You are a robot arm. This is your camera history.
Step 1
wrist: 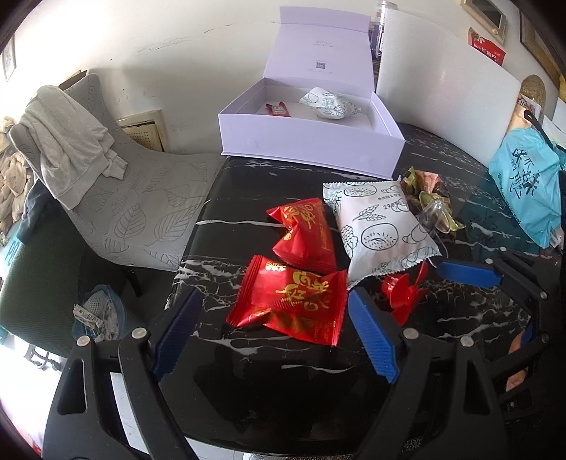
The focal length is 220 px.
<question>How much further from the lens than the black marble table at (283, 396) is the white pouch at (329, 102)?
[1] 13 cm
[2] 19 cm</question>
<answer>2</answer>
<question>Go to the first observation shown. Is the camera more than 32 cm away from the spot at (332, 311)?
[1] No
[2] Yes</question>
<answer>1</answer>
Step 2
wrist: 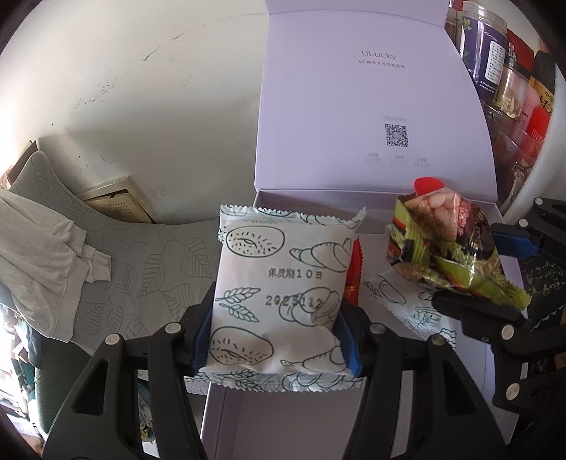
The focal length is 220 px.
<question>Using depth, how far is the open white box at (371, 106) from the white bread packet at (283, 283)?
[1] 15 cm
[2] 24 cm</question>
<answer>1</answer>
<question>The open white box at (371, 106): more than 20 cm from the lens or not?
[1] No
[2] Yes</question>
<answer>1</answer>
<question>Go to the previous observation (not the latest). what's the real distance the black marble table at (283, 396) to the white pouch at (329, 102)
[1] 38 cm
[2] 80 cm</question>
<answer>1</answer>
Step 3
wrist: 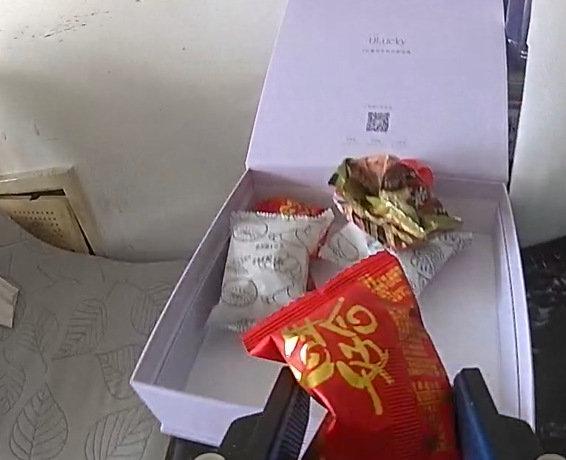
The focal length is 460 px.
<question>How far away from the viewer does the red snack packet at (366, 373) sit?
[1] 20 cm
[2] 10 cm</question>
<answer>2</answer>
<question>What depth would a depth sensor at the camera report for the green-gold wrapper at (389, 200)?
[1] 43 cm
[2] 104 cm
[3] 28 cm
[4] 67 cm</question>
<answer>3</answer>
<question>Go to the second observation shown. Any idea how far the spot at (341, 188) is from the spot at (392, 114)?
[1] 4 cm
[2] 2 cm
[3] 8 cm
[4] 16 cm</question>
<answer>3</answer>
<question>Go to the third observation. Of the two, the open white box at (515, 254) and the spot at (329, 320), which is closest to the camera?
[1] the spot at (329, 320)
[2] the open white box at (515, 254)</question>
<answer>1</answer>
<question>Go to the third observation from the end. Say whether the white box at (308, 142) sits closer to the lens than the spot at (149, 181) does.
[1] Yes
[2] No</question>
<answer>1</answer>
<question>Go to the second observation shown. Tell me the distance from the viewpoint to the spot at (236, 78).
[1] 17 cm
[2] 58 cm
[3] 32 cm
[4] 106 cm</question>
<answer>3</answer>
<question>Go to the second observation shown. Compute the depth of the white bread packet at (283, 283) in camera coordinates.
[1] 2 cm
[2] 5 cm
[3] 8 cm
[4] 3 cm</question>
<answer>3</answer>
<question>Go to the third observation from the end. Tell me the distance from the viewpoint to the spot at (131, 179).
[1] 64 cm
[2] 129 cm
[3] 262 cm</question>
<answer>1</answer>
